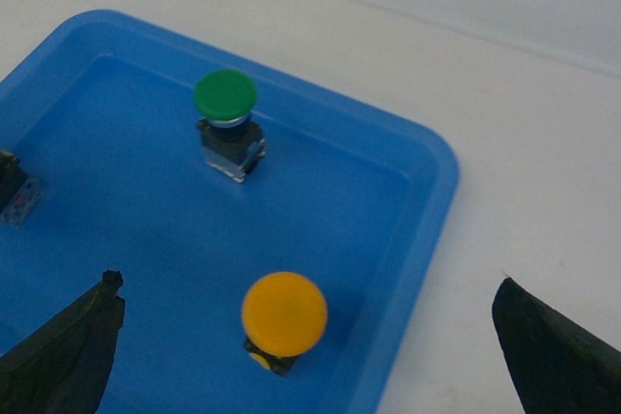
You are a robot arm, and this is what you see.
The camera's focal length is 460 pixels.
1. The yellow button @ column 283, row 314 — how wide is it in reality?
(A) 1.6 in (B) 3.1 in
A
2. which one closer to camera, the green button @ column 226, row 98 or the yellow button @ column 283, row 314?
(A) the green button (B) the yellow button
B
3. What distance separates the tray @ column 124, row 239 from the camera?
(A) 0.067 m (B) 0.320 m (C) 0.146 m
B
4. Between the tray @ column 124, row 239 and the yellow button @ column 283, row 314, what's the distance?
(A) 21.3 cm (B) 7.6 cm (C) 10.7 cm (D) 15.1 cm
D
